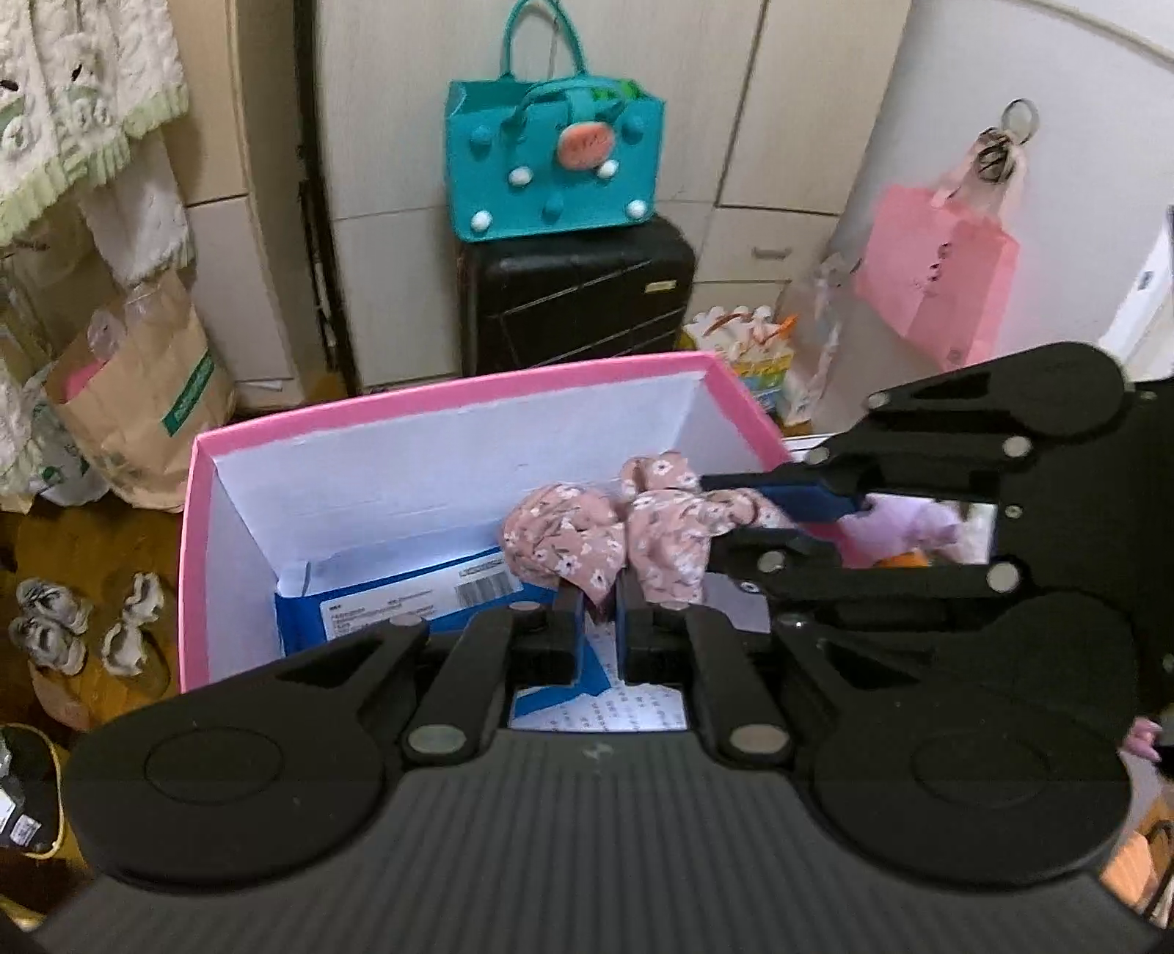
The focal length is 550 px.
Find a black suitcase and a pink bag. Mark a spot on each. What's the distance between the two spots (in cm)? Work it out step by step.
Black suitcase: pixel (601, 293), depth ≈ 78.2 cm
Pink bag: pixel (939, 263), depth ≈ 78.1 cm
Offset in the image plane ≈ 60.0 cm
Depth offset = 78.2 - 78.1 = 0.1 cm
Total distance = √(offset in the image plane² + depth offset²) = √(60.0² + 0.1²) = 60.0 cm
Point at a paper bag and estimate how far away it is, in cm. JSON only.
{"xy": [136, 419], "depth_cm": 63.3}
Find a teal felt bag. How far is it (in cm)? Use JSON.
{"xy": [564, 153], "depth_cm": 62.2}
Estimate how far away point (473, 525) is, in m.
0.25
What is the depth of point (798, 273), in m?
1.18
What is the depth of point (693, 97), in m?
0.79
